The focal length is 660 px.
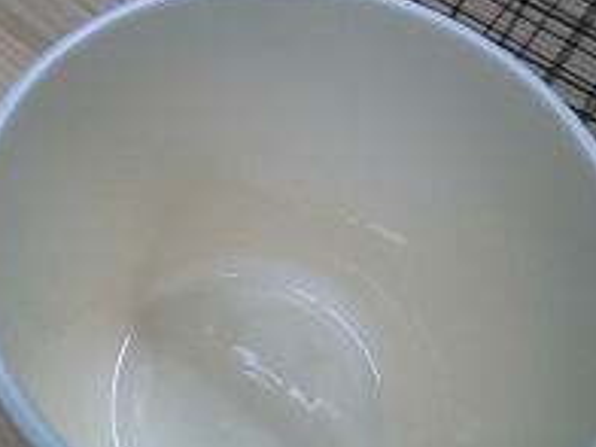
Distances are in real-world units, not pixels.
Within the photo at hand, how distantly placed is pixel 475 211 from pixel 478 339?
0.060 ft

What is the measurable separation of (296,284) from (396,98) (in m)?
0.040

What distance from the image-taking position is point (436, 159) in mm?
100

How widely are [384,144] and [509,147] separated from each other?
0.018 m

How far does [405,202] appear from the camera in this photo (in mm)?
105

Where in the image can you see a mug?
(296,296)

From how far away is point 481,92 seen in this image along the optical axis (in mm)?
93

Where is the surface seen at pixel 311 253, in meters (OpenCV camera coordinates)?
(0.002, 0.005, 0.118)

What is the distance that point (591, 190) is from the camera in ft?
0.279

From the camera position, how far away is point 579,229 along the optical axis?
0.086 metres

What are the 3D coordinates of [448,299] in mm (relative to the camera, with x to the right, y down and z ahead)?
(22, 11, 103)

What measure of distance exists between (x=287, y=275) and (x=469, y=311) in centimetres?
3.4

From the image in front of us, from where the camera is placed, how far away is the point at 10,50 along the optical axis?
7.97 inches

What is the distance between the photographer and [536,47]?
232 mm

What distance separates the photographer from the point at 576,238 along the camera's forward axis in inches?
3.43
